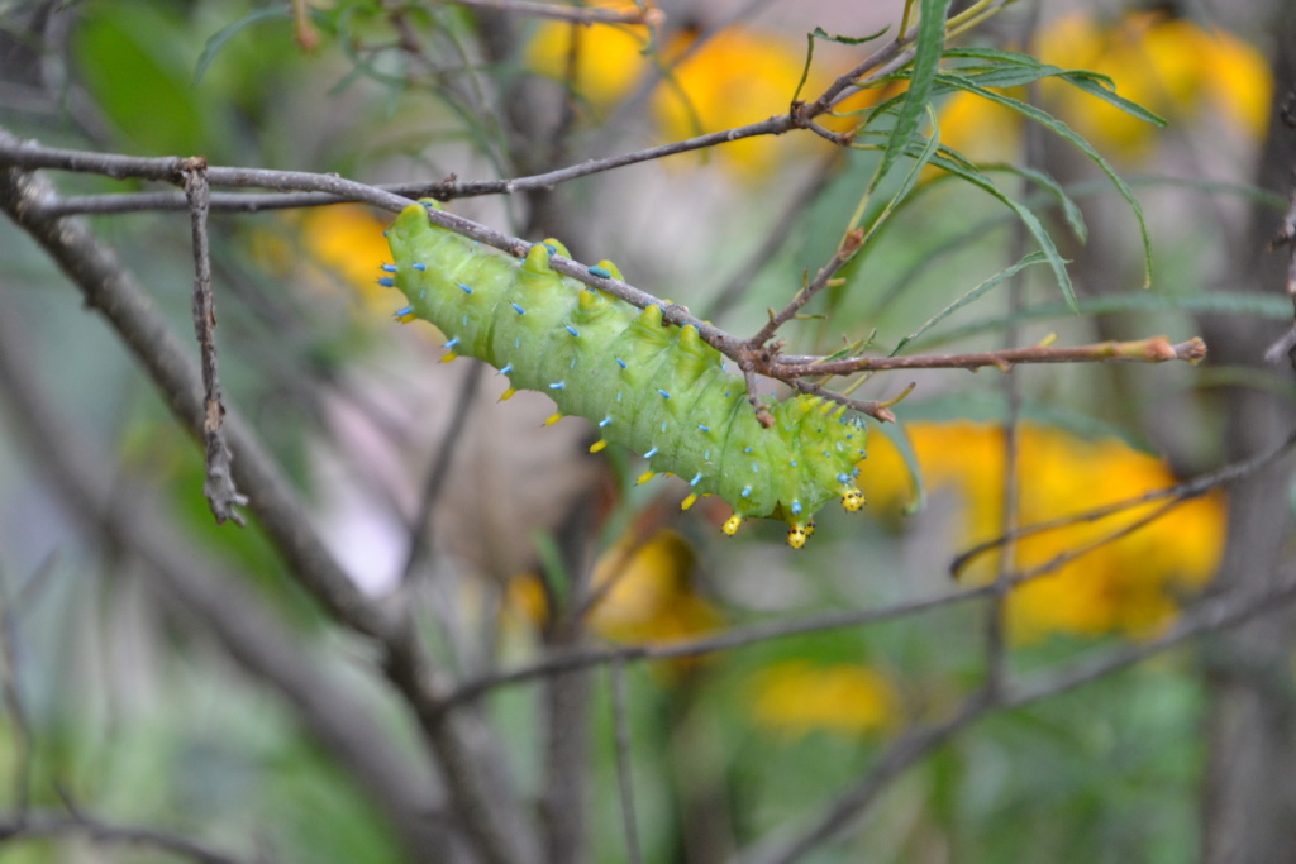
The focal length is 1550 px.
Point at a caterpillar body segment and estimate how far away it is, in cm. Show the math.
Location: (629, 376)
Endpoints: (387, 239), (858, 507)
Size in pixels = sqrt((858 - 387)^2 + (507 - 239)^2) = 542 px
True size: about 10.1 cm
Depth = focal length * true size / size in pixels = 1550 * 10.1 / 542 = 28.9 cm
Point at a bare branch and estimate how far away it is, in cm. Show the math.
Location: (208, 347)
Endpoints: (195, 158), (223, 521)
Size in pixels = sqrt((223 - 195)^2 + (521 - 158)^2) = 364 px
True size: about 5.6 cm
Depth = focal length * true size / size in pixels = 1550 * 5.6 / 364 = 23.8 cm
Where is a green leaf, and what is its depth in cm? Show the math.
Location: (1073, 143)
Endpoints: (940, 75), (1151, 238)
Size in pixels = sqrt((1151 - 940)^2 + (238 - 75)^2) = 267 px
True size: about 4.3 cm
Depth = focal length * true size / size in pixels = 1550 * 4.3 / 267 = 25.0 cm
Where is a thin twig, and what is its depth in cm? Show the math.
Location: (706, 644)
Endpoints: (446, 698), (986, 593)
Size in pixels = sqrt((986 - 446)^2 + (698 - 593)^2) = 550 px
True size: about 12.5 cm
Depth = focal length * true size / size in pixels = 1550 * 12.5 / 550 = 35.2 cm
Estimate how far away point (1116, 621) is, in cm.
52.2
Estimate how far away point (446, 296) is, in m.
0.293
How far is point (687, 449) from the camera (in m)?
0.288
